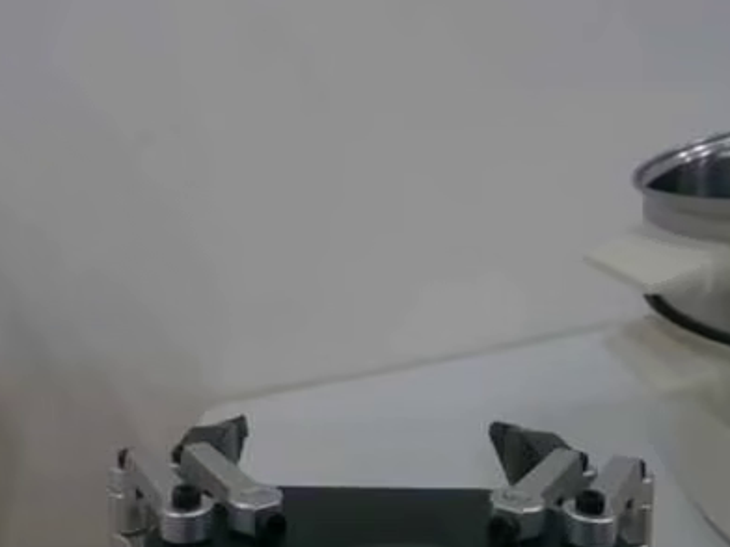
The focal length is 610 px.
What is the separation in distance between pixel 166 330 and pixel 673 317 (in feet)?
1.874

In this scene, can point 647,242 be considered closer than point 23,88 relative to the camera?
Yes

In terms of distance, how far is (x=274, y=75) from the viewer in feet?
2.102

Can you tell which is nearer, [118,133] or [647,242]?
[647,242]

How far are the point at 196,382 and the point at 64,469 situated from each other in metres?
0.244

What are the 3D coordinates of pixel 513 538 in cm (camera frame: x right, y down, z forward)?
(3.4, 6.1, 14.0)

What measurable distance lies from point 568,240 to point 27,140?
2.018 ft

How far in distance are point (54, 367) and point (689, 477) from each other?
71.1 cm

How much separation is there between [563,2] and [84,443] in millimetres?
772

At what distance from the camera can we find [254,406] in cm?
73.3

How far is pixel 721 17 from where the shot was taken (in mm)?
597

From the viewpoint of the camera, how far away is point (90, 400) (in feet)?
2.543

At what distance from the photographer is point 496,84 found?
2.063ft

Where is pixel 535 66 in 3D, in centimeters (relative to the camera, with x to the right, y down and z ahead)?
(17.1, -20.8, 62.1)

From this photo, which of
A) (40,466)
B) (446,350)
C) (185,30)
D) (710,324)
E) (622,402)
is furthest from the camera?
(40,466)

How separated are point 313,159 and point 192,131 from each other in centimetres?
13.6

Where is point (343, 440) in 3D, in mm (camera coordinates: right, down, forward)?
(-22, 164, 600)

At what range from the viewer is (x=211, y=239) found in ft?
2.290

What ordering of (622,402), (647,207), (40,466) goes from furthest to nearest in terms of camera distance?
(40,466), (622,402), (647,207)

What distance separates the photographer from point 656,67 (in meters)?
0.615

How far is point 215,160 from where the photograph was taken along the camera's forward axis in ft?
2.203

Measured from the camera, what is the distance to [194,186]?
0.682m
